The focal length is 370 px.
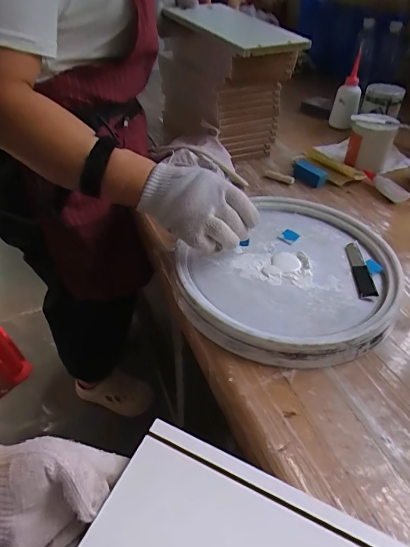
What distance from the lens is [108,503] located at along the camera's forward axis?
0.941 feet

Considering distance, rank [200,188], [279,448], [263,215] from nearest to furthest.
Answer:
1. [279,448]
2. [200,188]
3. [263,215]

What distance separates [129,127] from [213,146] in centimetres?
17.5

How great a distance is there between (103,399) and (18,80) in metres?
0.95

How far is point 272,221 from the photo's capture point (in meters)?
0.59

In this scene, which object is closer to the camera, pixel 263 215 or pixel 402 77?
pixel 263 215

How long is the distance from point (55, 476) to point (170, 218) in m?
0.29

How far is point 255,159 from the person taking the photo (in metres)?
0.80

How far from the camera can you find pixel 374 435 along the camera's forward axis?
357mm

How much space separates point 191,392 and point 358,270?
379 millimetres

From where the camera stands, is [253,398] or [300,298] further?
[300,298]

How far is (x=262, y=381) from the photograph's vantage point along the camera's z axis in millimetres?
398

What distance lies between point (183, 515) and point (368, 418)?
0.662 feet

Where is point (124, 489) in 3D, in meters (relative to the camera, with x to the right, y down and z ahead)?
(-0.063, 0.170, 0.295)

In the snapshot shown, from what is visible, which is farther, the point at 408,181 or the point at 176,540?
the point at 408,181

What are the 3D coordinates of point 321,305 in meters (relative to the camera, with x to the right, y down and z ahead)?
(0.141, 0.038, 0.456)

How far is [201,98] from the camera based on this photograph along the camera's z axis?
41.39 inches

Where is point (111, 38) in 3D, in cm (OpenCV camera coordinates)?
(-12.4, -31.0, 49.5)

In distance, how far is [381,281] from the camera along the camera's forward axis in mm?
485

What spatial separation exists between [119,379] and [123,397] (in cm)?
5.6

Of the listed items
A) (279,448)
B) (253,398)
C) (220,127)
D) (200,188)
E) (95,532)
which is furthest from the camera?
(220,127)

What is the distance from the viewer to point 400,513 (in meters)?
0.31

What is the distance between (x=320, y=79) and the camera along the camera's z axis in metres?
1.47
